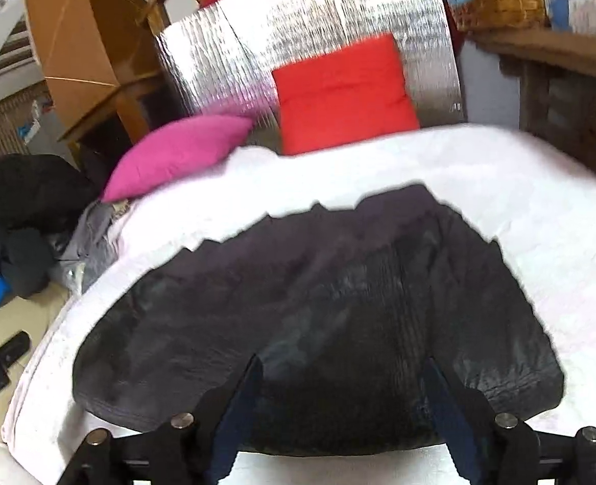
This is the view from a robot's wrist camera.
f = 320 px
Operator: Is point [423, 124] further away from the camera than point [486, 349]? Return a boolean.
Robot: True
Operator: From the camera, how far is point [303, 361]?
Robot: Estimated at 22.1 centimetres.
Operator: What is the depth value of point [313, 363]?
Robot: About 21.7 centimetres.
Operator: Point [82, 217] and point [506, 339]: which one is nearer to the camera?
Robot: That's point [506, 339].
